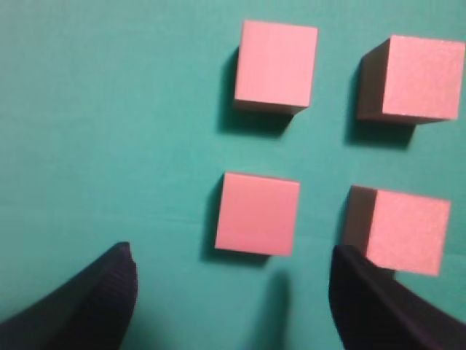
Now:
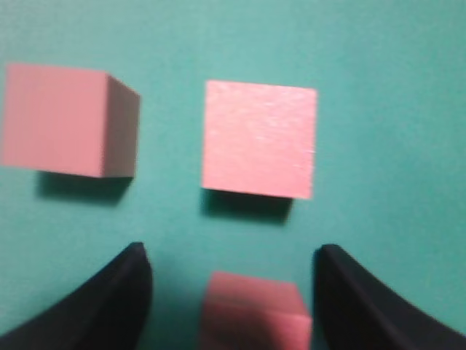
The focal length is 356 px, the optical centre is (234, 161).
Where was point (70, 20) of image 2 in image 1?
out of view
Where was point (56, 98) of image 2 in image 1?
[269, 49]
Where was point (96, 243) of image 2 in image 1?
[261, 166]
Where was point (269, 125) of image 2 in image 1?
[421, 68]
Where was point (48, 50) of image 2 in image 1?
[218, 16]
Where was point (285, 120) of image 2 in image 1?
[432, 65]
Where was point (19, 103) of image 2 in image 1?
[241, 53]
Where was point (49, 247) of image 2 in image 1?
[224, 170]
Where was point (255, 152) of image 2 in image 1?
[411, 88]
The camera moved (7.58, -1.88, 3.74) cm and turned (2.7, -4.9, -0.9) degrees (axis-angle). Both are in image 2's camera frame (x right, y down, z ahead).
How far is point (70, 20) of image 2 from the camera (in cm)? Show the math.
In image 1: out of view, so can't triangulate
Depth ≈ 13.2 cm
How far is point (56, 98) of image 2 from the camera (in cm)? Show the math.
In image 1: (269, 49)
Lens distortion: small
With the camera's turn undone = (269, 49) rotated by (-2.7, 4.9, 0.9) degrees = (301, 67)
Parallax in x = 301 - 56 = 245 px
Pixels from centre = 301 - 234 = 67 px
Depth = (focal length × move right - pixels from centre × move ahead) / parallax = (356 × 7.58 - 67 × 3.74) / 245 = (2698.48 - 250.58) / 245 = 2447.9 / 245 = 10.0 cm
